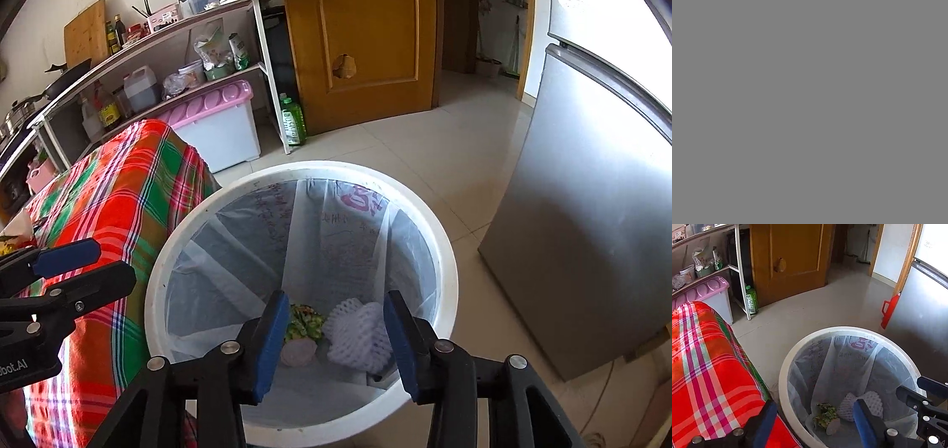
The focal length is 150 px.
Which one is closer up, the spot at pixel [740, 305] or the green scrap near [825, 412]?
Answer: Comparing the spot at pixel [740, 305] with the green scrap near [825, 412], the nearer to the camera is the green scrap near [825, 412].
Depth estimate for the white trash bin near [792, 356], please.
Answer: The distance from the camera to the white trash bin near [792, 356] is 230 mm.
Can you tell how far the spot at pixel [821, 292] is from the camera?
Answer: Seen from the camera, the spot at pixel [821, 292] lies at a depth of 1476 mm.
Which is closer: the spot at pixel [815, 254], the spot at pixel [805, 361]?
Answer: Of the spot at pixel [815, 254] and the spot at pixel [805, 361], nearest the camera position is the spot at pixel [805, 361].
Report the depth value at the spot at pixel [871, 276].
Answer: From the viewpoint of this photo, the spot at pixel [871, 276] is 2225 mm away.
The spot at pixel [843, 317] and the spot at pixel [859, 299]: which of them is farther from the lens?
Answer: Of the spot at pixel [843, 317] and the spot at pixel [859, 299], the one sitting further away is the spot at pixel [859, 299].
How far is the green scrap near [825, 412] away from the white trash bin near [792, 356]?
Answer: Measured point to point, the green scrap near [825, 412] and the white trash bin near [792, 356] are 192 mm apart.
